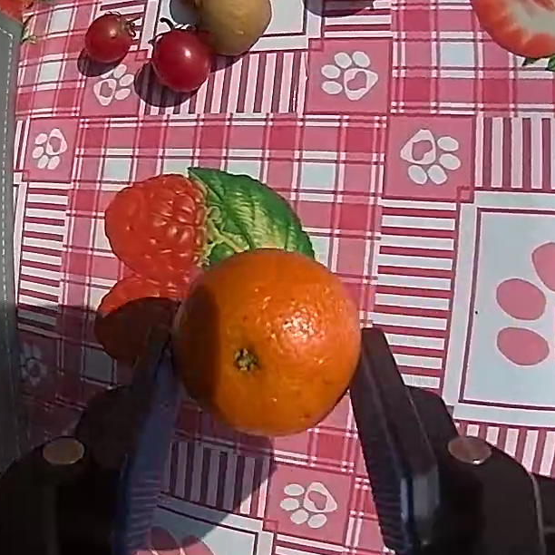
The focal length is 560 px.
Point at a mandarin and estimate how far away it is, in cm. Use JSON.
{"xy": [268, 341], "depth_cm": 9.9}
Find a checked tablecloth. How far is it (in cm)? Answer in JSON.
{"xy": [548, 93], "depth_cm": 16.5}
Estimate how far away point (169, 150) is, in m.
0.212
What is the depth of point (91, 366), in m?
0.212
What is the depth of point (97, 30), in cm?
21.3
